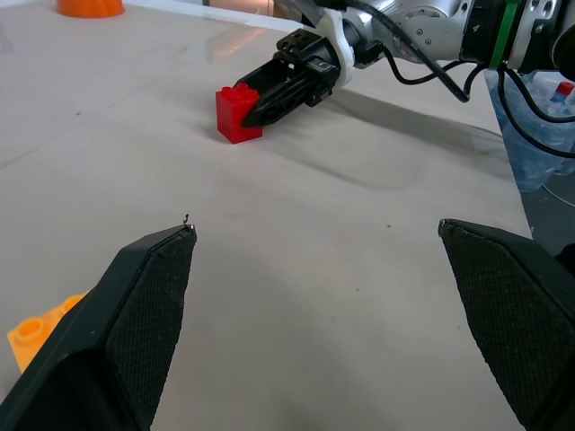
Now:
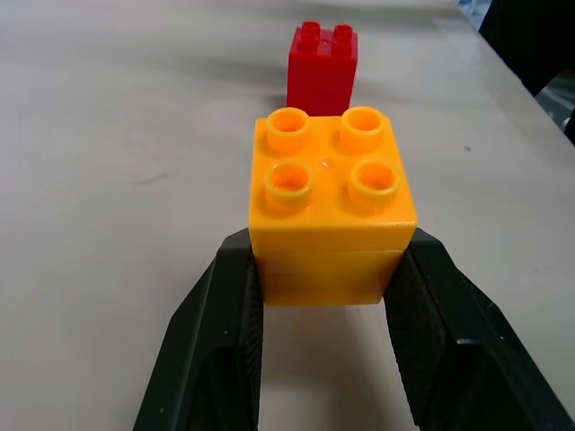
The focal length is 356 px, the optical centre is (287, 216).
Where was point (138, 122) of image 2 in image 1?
[219, 177]
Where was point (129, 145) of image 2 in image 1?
[210, 191]
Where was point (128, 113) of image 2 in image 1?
[215, 170]
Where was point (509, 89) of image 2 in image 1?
[498, 200]
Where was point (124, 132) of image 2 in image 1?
[209, 182]
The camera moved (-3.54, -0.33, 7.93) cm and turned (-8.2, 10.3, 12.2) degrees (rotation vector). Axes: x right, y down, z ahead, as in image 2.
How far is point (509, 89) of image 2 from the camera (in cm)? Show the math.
In image 1: (498, 200)
Lens distortion: small
Without the rotation = (498, 200) rotated by (8.2, -10.3, -12.2) degrees = (411, 116)
Shift in x = 411 - 509 = -98 px
Pixels from centre = 411 - 287 = 124 px
Depth = (focal length * move right - pixels from centre * move ahead) / shift = (356 * (-3.54) - 124 * 7.93) / (-98) = (-1260.24 - 983.32) / (-98) = -2243.56 / (-98) = 22.9 cm
